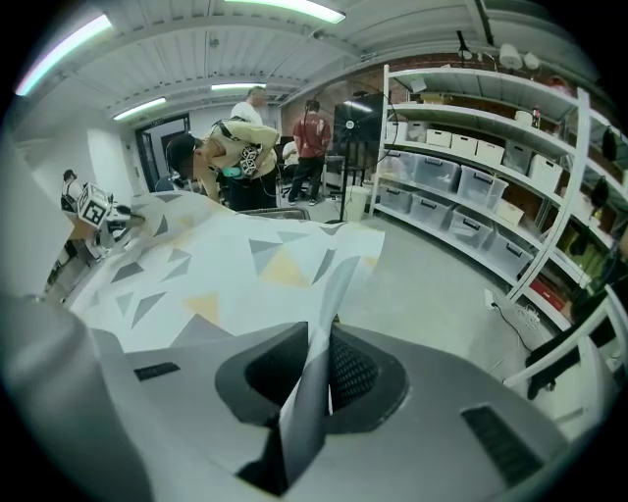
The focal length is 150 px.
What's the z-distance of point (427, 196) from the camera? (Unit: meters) 1.36 m
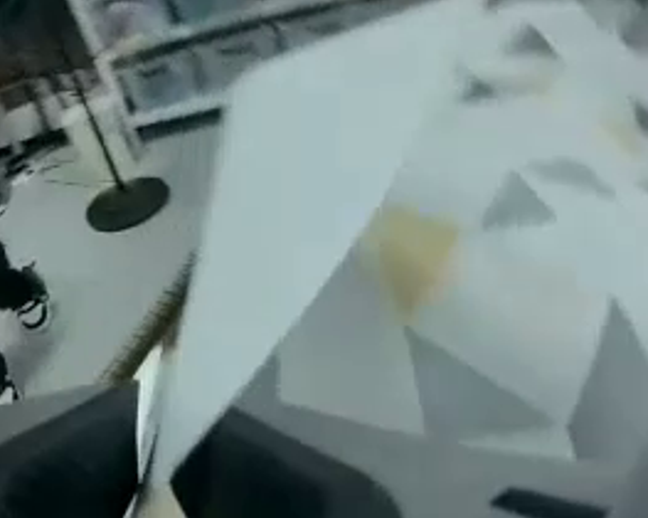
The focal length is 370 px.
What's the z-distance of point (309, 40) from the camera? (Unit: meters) 1.90 m
